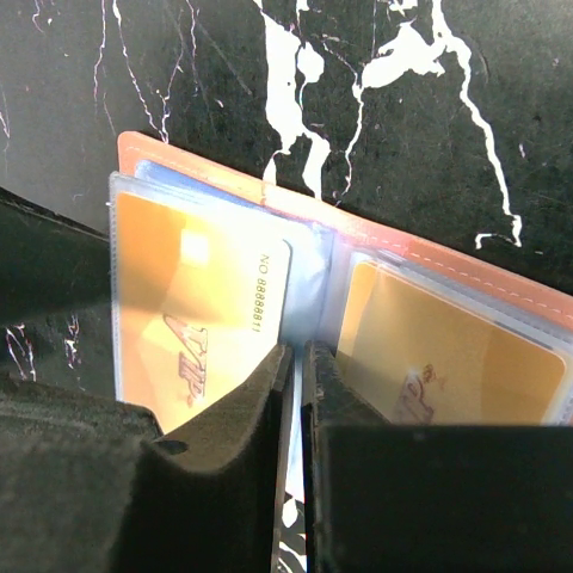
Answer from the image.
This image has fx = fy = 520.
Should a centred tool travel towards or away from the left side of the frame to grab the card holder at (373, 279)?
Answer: away from
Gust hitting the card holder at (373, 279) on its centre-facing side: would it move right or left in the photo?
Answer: right
